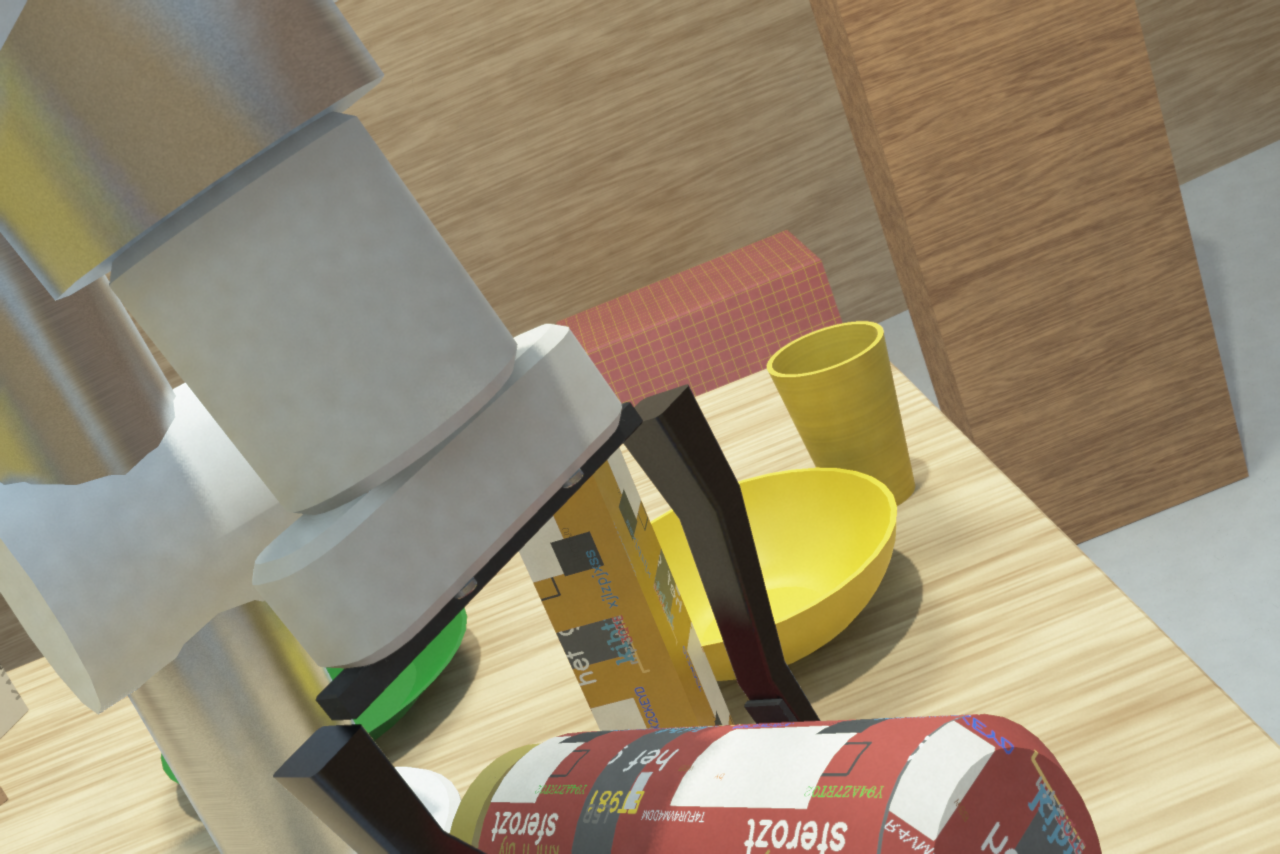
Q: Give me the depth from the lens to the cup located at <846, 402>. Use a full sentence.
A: Looking through the camera, the cup located at <846, 402> is about 29.5 inches away.
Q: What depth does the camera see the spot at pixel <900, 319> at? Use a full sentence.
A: The spot at pixel <900, 319> has a depth from the camera of 147.2 inches.
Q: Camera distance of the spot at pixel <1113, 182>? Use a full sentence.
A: The estimated depth of the spot at pixel <1113, 182> from the camera is 87.3 inches.
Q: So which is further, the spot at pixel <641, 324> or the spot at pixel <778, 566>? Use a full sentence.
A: Of the spot at pixel <641, 324> and the spot at pixel <778, 566>, the one sitting further away is the spot at pixel <641, 324>.
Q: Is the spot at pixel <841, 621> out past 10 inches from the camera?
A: yes
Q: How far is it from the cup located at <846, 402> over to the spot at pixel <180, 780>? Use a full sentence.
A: The distance from the cup located at <846, 402> to the spot at pixel <180, 780> is 14.9 inches.
